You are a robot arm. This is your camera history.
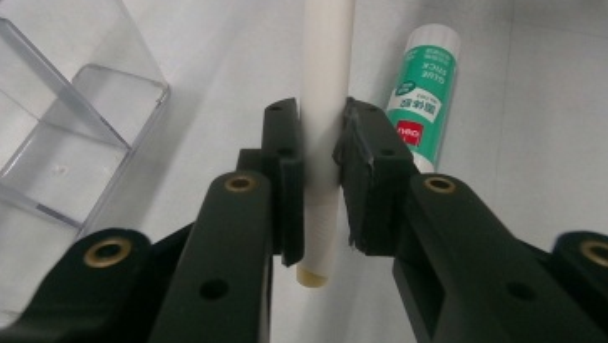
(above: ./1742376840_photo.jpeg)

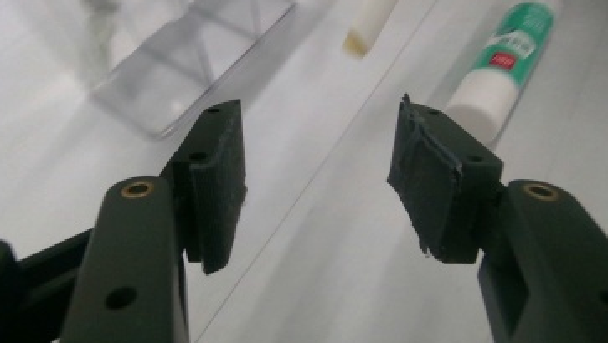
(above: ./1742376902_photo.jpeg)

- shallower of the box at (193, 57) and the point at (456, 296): point at (456, 296)
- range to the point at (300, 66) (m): 0.203
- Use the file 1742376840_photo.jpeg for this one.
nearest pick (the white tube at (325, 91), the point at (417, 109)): white tube at (325, 91)
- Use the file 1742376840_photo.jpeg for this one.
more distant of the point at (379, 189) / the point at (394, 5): point at (394, 5)
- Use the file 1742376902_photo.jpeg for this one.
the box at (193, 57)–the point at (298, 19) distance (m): 0.080
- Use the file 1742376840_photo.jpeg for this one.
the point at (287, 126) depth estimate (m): 0.098
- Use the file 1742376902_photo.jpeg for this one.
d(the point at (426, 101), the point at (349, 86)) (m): 0.041
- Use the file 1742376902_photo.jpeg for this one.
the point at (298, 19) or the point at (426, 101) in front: point at (426, 101)
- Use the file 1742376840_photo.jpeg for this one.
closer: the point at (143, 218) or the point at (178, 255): point at (178, 255)
